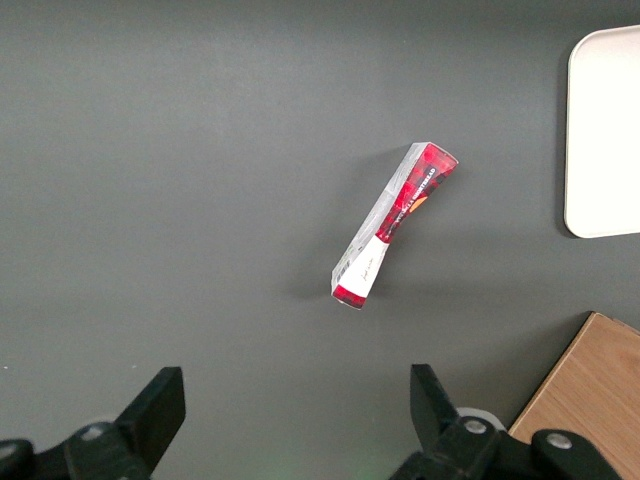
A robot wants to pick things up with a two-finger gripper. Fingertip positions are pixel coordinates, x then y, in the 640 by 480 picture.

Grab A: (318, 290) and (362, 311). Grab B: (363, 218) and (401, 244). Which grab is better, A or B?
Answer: B

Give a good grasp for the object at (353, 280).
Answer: [[362, 212], [407, 236]]

